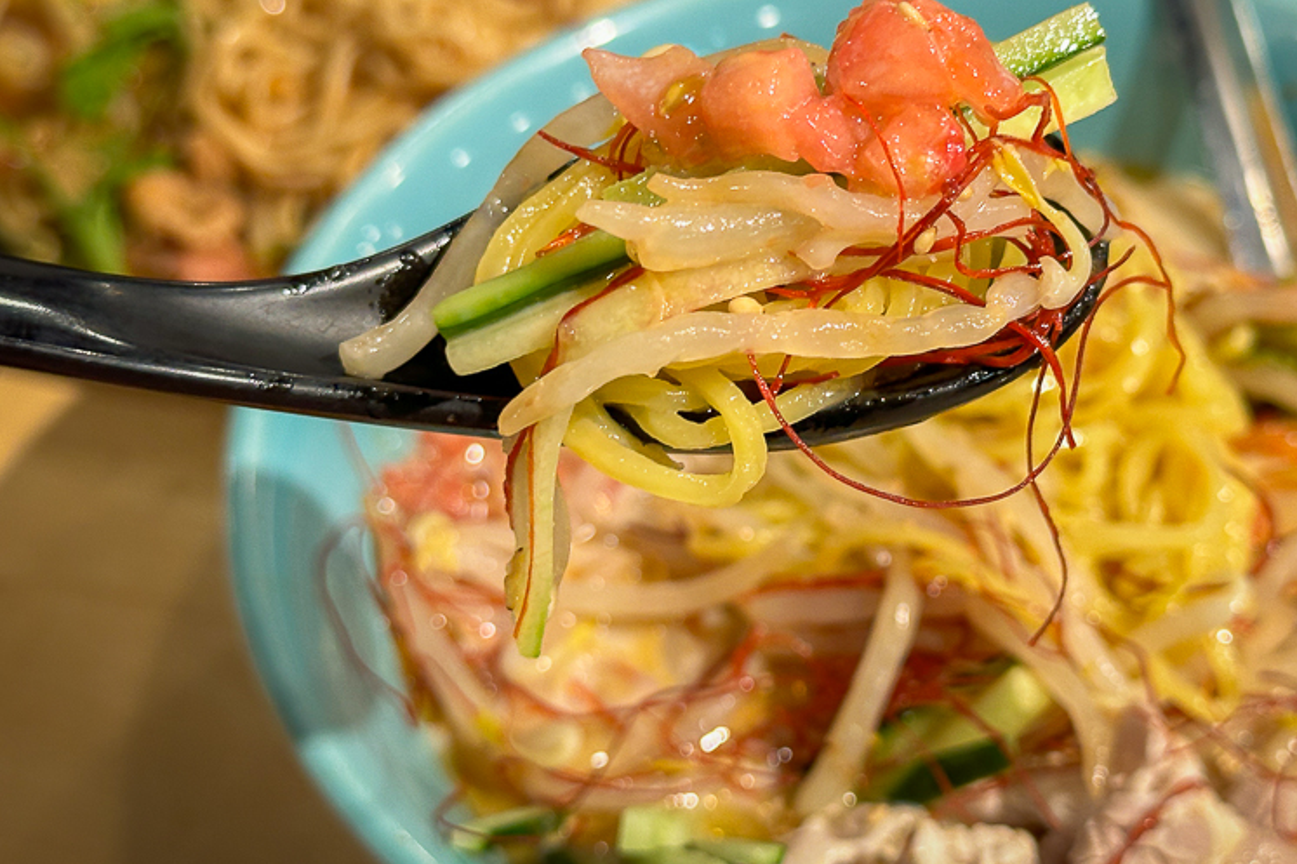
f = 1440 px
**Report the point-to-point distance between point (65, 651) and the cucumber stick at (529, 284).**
approx 12.7 cm

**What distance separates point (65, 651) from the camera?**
20.8 cm.

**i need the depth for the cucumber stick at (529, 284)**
About 12.4 cm.

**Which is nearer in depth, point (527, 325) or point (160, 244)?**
Pretty sure it's point (527, 325).

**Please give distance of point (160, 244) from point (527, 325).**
It comes to 15.1 cm.

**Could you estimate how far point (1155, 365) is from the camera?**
I'd estimate 18.1 cm.

